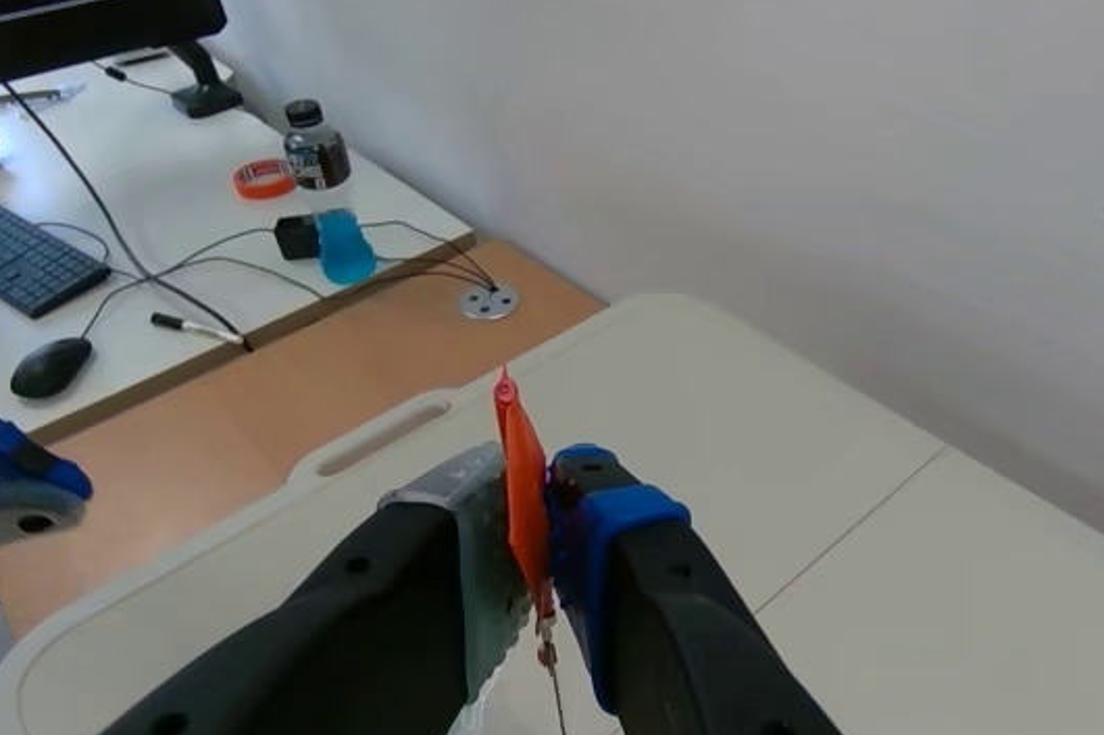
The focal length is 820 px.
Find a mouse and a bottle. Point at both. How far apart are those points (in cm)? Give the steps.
Mouse: pixel (48, 367), depth: about 91.8 cm
Bottle: pixel (315, 148), depth: about 93.0 cm
Gap across the image: about 39.3 cm
Depth gap = 93.0 - 91.8 = 1.2 cm
Distance = sqrt(gap across the image^2 + depth gap^2) = sqrt(39.3^2 + 1.2^2) = 39.3 cm
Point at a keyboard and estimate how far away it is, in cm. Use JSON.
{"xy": [34, 271], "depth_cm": 106.3}
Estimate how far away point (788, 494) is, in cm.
52.8
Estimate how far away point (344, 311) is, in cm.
103.1
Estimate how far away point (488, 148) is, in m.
1.045
